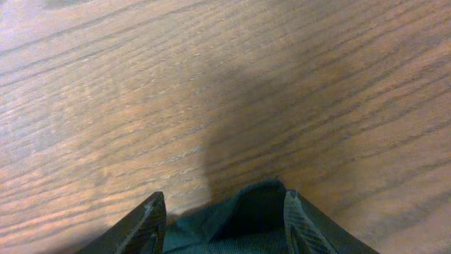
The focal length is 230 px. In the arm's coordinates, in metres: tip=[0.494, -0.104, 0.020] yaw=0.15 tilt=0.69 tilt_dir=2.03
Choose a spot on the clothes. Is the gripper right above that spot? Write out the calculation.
Clothes: at (246, 219)
Going straight down, the gripper lands at: (235, 203)
Gap right in the image ≈ 0.006 m
Gap up in the image ≈ -0.008 m
Image right, in the arm's axes = (cos(yaw), sin(yaw)) = (cos(0.15), sin(0.15)) = (0.989, 0.149)
Image up, in the arm's axes = (-sin(yaw), cos(yaw)) = (-0.149, 0.989)
Move = gap right × image right + gap up × image up = 0.006 × (0.989, 0.149) + (-0.008) × (-0.149, 0.989) = (0.007, -0.007) m
Goal = tip + move = (0.494, -0.104) + (0.007, -0.007) = (0.501, -0.111) m
Distance to move = √(0.007² + (-0.007)²) = 0.010 m
Lined up (within 0.02 m)? 0.010 < 0.02, so yes
